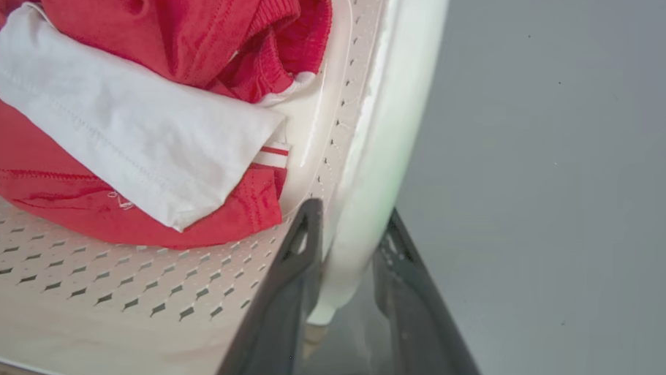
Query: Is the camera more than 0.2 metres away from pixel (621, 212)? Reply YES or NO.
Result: YES
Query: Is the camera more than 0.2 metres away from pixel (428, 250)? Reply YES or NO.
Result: YES
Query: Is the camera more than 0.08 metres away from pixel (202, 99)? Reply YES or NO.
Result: YES
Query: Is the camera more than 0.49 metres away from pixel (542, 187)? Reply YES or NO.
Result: NO
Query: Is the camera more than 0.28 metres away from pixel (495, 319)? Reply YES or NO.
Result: YES
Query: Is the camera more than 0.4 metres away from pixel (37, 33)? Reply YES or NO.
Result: NO
